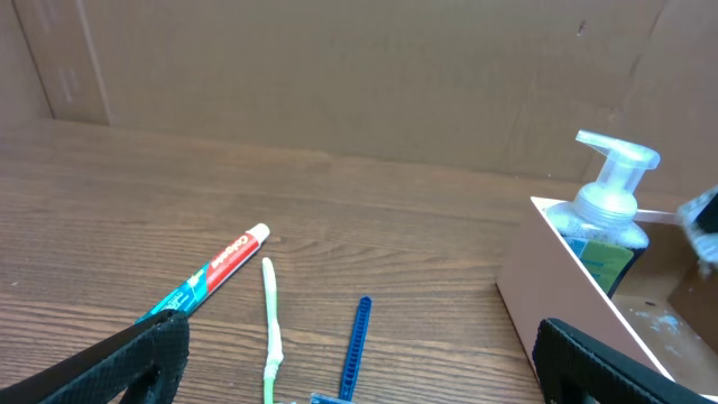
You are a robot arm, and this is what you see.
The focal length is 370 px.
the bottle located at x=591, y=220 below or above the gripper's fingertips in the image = above
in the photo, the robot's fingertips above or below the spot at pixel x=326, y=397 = above
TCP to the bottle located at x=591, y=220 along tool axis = 180 millimetres
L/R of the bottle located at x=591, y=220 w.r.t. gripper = right
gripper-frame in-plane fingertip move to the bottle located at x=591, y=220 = right: 183 millimetres, down: 66 millimetres
